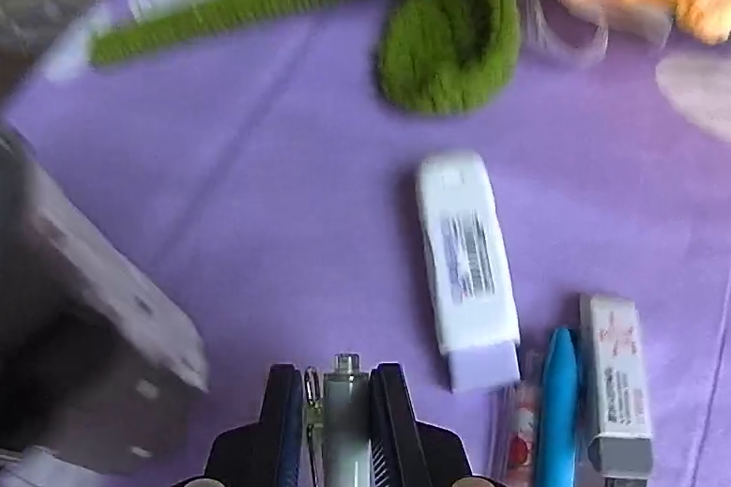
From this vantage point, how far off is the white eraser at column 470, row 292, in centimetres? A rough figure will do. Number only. 17
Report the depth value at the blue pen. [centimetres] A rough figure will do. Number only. 15
